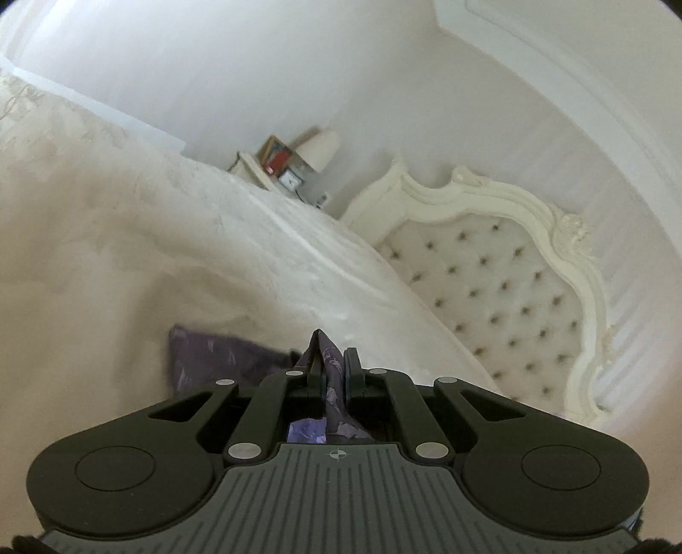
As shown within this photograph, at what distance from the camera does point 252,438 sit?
0.215ft

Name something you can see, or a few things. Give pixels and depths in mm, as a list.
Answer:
- bedside table [253, 169]: 1409 mm
- white bedspread [128, 239]: 316 mm
- purple patterned garment [213, 362]: 302 mm
- cream tufted headboard [503, 273]: 1293 mm

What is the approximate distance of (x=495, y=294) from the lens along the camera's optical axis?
1306 millimetres

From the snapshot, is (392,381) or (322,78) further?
(322,78)

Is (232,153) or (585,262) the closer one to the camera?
(585,262)

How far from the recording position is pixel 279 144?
1.465 m

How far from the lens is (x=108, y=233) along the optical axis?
29.2 cm

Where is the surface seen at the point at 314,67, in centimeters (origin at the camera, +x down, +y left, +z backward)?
(-105.8, 9.6, -127.8)

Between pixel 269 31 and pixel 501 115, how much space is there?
1200 millimetres

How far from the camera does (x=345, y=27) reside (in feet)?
3.774

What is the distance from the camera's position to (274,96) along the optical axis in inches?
51.28

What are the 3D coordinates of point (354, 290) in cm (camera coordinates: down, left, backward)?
(1.0, -5.9, -92.3)

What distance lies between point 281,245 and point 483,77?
1575 mm

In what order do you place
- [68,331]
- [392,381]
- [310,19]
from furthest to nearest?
[310,19], [68,331], [392,381]

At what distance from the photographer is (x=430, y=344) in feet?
3.469

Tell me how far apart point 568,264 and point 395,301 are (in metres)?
0.871

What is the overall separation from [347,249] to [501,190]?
32.15 inches

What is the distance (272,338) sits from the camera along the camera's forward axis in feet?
1.450
